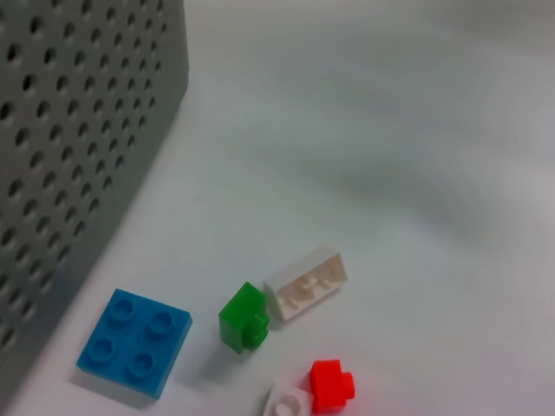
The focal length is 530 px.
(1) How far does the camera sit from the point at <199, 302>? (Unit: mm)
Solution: About 213 mm
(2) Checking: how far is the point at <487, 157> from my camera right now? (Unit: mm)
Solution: About 252 mm
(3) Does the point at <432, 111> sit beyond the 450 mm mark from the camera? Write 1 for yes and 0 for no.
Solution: 0
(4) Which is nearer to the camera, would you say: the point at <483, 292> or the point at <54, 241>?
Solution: The point at <54, 241>
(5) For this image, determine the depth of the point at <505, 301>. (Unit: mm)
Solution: About 216 mm
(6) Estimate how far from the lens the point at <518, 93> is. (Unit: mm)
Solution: About 273 mm
